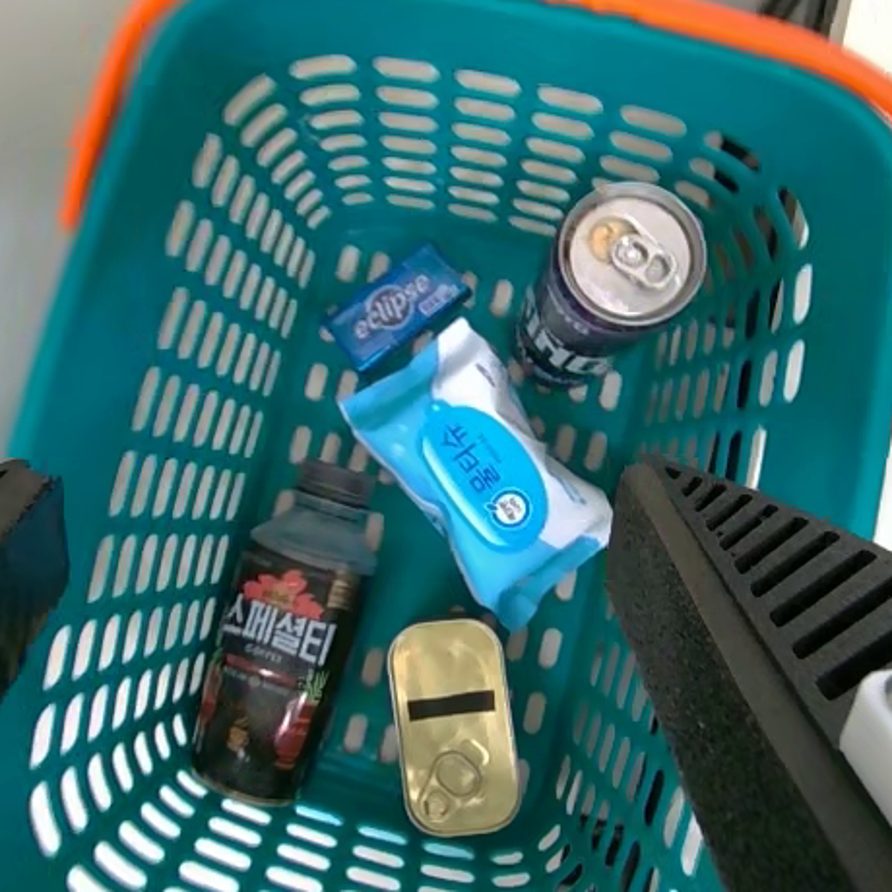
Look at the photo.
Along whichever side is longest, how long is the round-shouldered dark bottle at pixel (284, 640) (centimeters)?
16.1 centimeters
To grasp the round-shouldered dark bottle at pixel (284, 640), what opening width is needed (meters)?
0.062 meters
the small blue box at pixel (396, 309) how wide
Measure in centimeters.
4.0 centimeters
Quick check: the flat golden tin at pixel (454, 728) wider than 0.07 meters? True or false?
False
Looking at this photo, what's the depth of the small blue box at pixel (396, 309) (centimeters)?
41.3 centimeters
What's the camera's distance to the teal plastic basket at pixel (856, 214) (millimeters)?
249 millimeters
